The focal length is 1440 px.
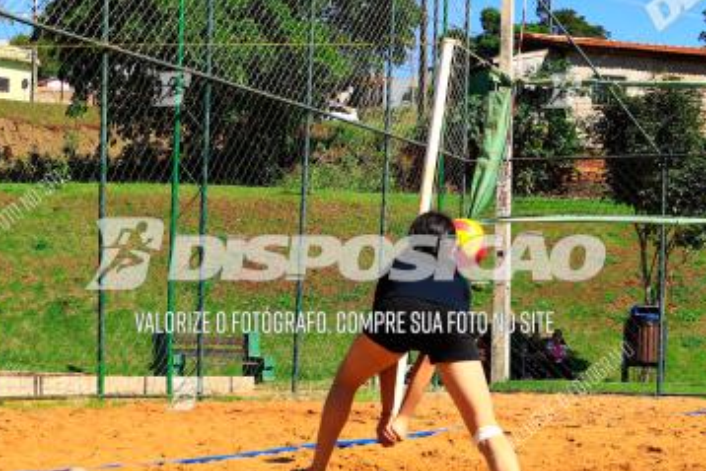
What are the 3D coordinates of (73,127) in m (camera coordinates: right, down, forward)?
(-3.05, -1.18, 15.84)

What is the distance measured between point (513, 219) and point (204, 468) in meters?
13.2

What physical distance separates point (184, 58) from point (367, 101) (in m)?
4.69

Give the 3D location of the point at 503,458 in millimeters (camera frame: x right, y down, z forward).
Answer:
(723, 1068, 6850)

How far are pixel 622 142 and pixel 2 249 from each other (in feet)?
43.9

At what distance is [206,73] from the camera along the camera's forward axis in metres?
14.3

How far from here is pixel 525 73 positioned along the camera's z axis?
89.8ft

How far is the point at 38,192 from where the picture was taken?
72.8ft

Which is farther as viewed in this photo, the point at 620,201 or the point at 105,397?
the point at 620,201

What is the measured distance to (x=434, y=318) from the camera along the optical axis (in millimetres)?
7122

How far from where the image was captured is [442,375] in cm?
725

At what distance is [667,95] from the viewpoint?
1207 inches

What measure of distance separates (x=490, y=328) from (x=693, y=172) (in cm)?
639

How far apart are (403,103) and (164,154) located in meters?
4.78

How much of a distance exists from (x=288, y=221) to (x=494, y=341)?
3864mm

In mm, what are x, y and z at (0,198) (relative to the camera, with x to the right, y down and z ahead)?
(-7221, -764, 29651)

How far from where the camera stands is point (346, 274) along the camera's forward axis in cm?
2812

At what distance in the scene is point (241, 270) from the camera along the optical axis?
28458mm

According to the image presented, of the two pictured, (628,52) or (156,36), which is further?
(628,52)

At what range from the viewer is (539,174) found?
3379cm

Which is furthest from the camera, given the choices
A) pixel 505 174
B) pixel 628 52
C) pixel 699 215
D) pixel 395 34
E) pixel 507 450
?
pixel 628 52

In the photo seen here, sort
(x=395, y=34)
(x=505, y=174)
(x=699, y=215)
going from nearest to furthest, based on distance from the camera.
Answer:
(x=395, y=34) → (x=505, y=174) → (x=699, y=215)
